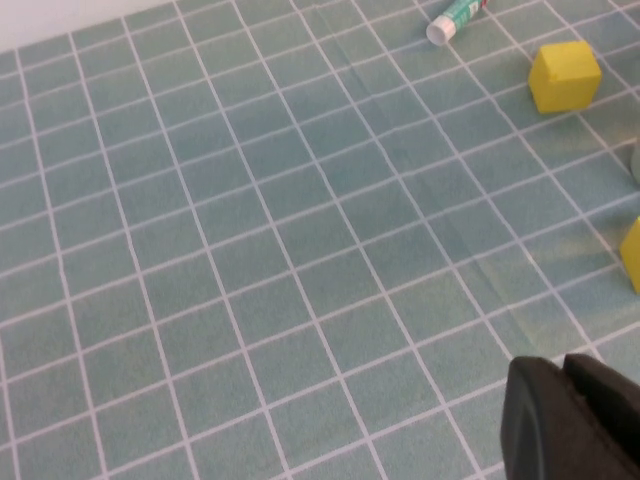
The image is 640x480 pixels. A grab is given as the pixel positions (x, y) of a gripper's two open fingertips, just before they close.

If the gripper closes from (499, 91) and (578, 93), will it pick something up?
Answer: No

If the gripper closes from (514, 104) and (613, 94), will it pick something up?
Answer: Yes

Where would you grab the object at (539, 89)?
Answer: [[504, 93], [615, 84]]

